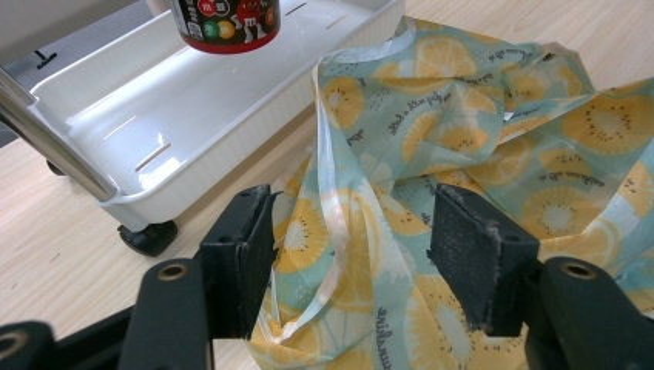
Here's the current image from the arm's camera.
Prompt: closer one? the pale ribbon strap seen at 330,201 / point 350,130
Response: The pale ribbon strap seen at 330,201.

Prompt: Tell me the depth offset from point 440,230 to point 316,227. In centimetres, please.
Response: About 8.7 cm.

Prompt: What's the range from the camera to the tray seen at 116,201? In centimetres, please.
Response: About 20.8 cm.

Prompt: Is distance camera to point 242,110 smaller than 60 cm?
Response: Yes.

